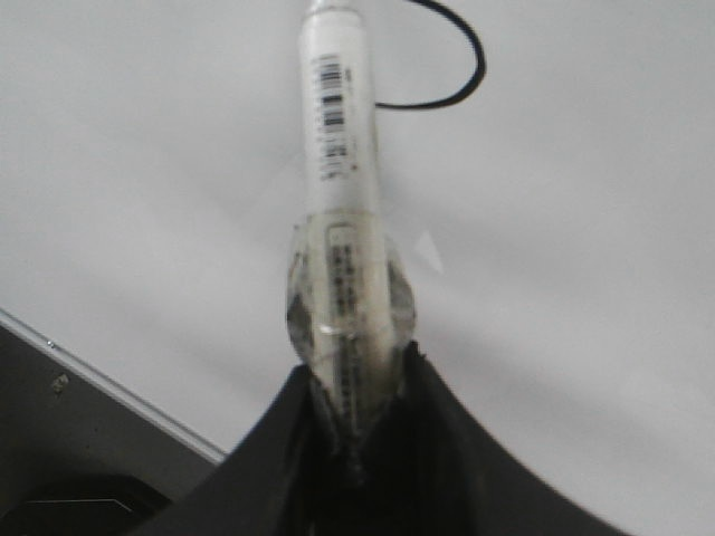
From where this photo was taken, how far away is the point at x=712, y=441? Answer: 18.1 centimetres or so.
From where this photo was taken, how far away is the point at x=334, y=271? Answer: 10.1 centimetres or so.
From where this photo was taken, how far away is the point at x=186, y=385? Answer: 31.5 centimetres or so.
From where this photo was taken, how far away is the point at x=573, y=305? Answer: 17.5 centimetres or so.
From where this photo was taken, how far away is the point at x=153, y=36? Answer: 18.7 centimetres or so.
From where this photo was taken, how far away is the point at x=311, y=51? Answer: 10.7 centimetres or so.
